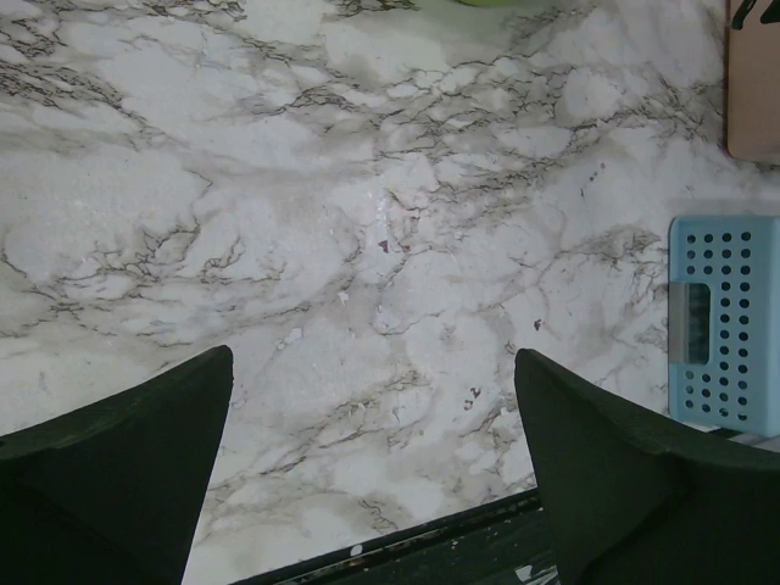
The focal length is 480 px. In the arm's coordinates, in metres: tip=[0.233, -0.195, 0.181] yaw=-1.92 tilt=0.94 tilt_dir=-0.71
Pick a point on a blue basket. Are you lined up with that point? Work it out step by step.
Blue basket: at (724, 262)
Where the gripper would land if lowered straight down: (264, 323)
Error right in the picture: about 0.399 m
Error up in the picture: about 0.047 m
Picture right, in the arm's axes = (cos(yaw), sin(yaw)) = (cos(-1.92), sin(-1.92)) = (-0.342, -0.940)
Picture up, in the arm's axes = (-sin(yaw), cos(yaw)) = (0.940, -0.342)
Move = error right * picture right + error up * picture up = 0.399 * (-0.342, -0.940) + 0.047 * (0.940, -0.342) = (-0.092, -0.391) m
Target = tip + move = (0.233, -0.195) + (-0.092, -0.391) = (0.141, -0.586) m
Length of the move = sqrt((-0.092)^2 + (-0.391)^2) = 0.402 m
Lined up (within 0.02 m)? 0.402 >= 0.02, so no
